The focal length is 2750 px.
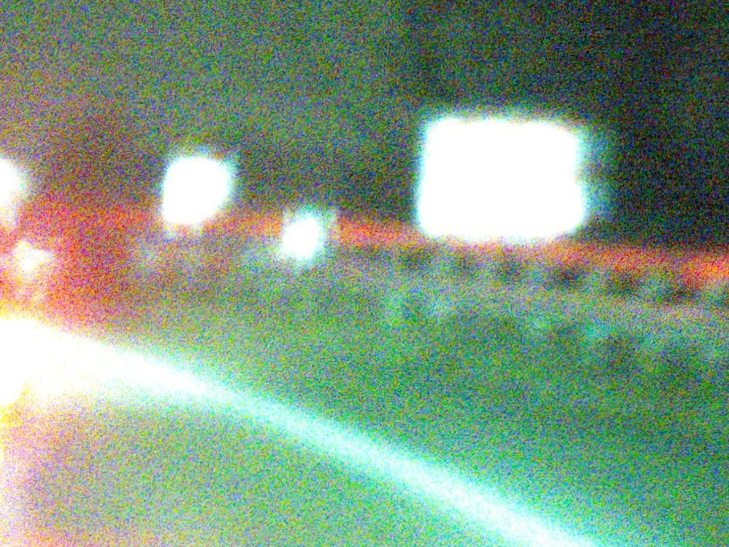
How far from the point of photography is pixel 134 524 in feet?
43.7

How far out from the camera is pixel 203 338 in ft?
116

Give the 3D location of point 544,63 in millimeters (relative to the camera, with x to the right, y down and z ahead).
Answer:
(1833, -2130, 28159)

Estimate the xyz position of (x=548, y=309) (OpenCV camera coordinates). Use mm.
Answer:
(1876, 358, 28191)

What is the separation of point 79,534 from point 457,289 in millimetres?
15455

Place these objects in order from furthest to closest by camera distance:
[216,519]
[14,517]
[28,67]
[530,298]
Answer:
1. [28,67]
2. [530,298]
3. [216,519]
4. [14,517]

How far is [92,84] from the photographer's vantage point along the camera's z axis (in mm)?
35074

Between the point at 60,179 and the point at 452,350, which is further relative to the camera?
the point at 60,179

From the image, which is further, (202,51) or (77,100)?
(77,100)

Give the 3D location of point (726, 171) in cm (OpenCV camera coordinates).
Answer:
(367, -102, 2807)

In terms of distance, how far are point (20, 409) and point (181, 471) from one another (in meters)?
4.00

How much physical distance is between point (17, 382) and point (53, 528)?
0.67 m

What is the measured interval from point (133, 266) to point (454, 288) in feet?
26.4

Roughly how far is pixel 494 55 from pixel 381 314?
287cm

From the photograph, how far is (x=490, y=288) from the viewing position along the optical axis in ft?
92.5

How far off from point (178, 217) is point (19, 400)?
23.1 metres

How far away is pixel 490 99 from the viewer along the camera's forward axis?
28.1 meters

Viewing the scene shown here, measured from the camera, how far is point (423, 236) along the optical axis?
28.2m

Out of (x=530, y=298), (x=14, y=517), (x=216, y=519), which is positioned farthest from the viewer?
(x=530, y=298)

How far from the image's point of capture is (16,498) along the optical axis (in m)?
12.2

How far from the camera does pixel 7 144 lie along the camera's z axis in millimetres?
41990

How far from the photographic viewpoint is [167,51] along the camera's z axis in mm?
35134

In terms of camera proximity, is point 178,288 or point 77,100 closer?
point 178,288
